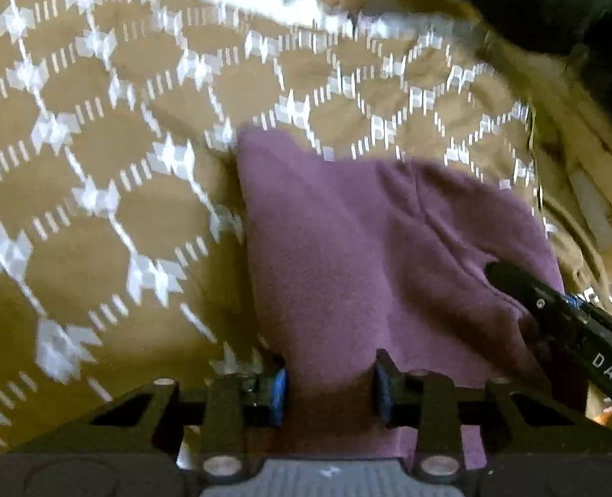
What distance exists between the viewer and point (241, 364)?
202 mm

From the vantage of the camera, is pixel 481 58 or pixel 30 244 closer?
pixel 30 244

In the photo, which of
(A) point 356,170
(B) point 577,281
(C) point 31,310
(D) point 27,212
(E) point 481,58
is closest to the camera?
(C) point 31,310

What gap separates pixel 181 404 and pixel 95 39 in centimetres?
32.6

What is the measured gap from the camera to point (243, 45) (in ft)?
1.03

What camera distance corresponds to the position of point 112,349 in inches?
6.74

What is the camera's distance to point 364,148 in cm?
35.8

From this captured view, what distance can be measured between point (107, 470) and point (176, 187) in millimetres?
220

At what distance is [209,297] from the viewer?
0.712 feet

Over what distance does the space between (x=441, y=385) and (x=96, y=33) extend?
36.9cm

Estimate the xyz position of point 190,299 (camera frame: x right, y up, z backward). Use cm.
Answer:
(-6.9, -3.0, -21.0)

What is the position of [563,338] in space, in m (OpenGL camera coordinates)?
(0.126, -0.043, -0.145)

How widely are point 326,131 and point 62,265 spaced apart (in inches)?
10.28

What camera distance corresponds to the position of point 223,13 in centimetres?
32.8

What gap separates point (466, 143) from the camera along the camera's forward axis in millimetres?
399

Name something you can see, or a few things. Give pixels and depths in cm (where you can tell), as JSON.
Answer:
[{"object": "brown patterned bedspread", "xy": [78, 172], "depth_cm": 21.6}, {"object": "maroon garment", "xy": [378, 247]}]

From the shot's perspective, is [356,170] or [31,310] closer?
[31,310]

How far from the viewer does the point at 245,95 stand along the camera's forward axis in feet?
1.01
